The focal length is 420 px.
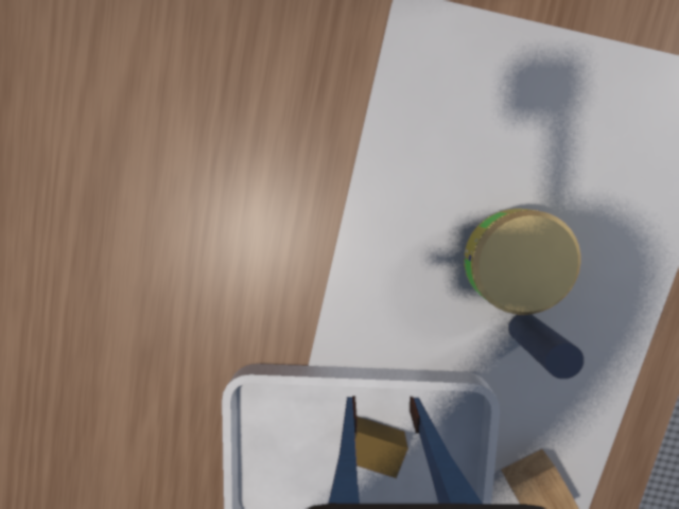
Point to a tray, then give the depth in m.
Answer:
(307,425), 0.396 m

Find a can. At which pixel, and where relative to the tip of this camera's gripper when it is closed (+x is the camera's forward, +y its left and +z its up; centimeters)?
[522, 260], offset (16.8, -12.7, 5.3)

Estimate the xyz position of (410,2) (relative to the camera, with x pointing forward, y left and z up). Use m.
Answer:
(0.338, -0.056, 0.201)

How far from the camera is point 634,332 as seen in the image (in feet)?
1.23

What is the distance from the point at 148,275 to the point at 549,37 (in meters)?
0.39

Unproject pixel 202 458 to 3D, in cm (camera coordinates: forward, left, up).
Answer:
(41.0, 13.3, -19.8)

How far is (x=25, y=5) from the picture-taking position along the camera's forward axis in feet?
1.14

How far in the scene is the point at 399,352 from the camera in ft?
1.26

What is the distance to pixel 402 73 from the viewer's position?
346mm

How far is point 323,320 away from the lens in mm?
382

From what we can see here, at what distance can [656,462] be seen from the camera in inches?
41.60

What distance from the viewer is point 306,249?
1.226 feet

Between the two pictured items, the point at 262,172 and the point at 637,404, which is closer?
the point at 262,172

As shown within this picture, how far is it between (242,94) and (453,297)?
251mm

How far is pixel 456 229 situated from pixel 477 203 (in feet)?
0.09

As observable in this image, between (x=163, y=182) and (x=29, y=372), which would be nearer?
(x=163, y=182)

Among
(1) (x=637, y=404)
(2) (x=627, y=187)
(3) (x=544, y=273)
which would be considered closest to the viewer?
(3) (x=544, y=273)

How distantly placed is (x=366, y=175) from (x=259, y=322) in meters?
0.16

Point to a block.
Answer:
(380, 448)

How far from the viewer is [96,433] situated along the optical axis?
40.9cm

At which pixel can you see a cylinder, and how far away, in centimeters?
(546,346), 31.0 centimeters
